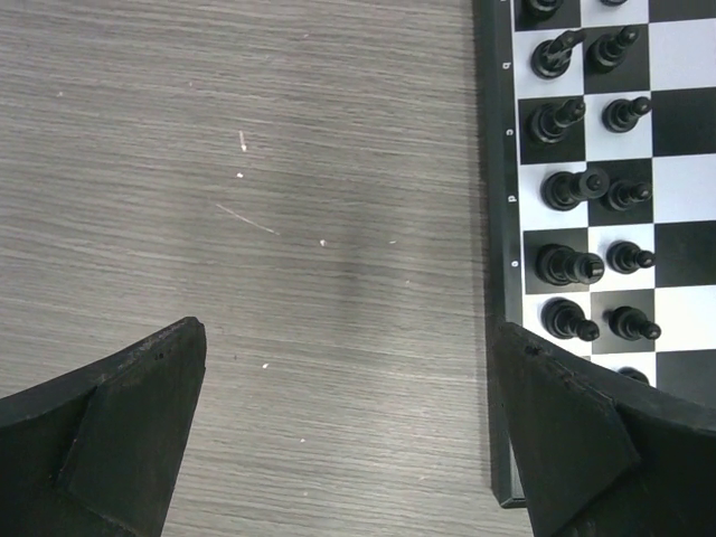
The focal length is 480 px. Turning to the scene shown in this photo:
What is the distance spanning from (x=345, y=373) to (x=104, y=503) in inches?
6.85

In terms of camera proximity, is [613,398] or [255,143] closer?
[613,398]

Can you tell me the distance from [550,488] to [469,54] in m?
0.21

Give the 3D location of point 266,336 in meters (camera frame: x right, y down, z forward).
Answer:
(-0.049, 0.036, 0.259)

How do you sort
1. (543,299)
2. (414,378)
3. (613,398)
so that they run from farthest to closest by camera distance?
(414,378) → (543,299) → (613,398)

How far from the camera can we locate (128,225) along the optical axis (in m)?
0.26

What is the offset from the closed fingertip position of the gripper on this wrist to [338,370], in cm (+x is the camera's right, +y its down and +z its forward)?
(-0.7, 3.6, 10.9)

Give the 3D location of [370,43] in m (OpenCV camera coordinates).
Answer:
(0.007, -0.116, 0.248)

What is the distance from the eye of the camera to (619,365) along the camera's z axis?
237mm

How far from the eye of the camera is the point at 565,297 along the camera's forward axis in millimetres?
236

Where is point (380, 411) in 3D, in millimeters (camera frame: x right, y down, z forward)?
(12, 77, 259)

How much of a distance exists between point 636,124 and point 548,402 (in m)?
0.18

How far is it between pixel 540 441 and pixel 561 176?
6.02 inches

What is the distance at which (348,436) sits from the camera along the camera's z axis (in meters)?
0.26

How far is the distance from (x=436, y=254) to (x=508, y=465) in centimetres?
11.4

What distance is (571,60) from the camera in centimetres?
22.9

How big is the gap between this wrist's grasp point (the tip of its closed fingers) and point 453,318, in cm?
11.9

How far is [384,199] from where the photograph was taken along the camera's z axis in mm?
252

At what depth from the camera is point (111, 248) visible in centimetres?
25.8

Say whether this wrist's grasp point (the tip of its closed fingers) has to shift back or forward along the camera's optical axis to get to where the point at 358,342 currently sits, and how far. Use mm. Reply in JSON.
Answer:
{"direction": "forward", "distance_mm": 108}

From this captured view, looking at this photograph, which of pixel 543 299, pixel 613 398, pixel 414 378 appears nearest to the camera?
pixel 613 398

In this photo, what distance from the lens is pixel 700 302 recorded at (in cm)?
23.3

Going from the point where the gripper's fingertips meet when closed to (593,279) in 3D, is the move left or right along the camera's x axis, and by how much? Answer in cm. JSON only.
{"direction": "right", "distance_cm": 9.9}

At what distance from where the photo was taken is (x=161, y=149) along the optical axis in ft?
0.83

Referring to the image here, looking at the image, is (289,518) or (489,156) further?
(289,518)

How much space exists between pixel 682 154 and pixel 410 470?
0.687ft
